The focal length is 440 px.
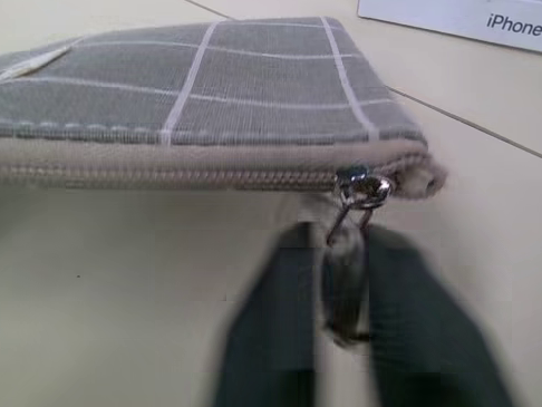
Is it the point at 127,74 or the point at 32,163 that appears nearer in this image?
the point at 32,163

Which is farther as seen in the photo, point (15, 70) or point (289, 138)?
point (15, 70)

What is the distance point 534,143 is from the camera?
19.6 cm

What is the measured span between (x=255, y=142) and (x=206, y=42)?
0.234ft

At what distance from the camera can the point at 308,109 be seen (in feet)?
0.325

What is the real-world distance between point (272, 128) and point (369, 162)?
0.020 meters

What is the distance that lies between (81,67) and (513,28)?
23.3 centimetres

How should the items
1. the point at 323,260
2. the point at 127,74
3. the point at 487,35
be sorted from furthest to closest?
the point at 487,35 → the point at 127,74 → the point at 323,260

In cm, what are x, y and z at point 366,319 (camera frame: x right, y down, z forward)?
(1.6, 1.9, 7.2)

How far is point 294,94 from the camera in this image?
0.109m

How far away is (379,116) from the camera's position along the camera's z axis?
0.330 feet

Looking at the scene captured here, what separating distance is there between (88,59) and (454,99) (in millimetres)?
169

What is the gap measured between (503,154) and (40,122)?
0.180 m

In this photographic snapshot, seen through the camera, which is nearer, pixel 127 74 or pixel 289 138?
pixel 289 138

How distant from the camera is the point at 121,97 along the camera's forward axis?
0.333 ft

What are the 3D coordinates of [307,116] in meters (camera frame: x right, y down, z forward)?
(0.008, -0.019, 0.095)

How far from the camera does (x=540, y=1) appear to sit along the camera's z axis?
0.232 metres

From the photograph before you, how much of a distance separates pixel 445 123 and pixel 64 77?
0.161 m

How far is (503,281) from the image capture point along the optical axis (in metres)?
0.143

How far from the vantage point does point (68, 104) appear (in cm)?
9.8

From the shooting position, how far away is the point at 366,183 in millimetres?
84

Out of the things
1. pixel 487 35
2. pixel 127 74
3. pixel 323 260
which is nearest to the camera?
pixel 323 260

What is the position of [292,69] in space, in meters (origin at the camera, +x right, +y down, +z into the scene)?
(0.006, -0.038, 0.124)
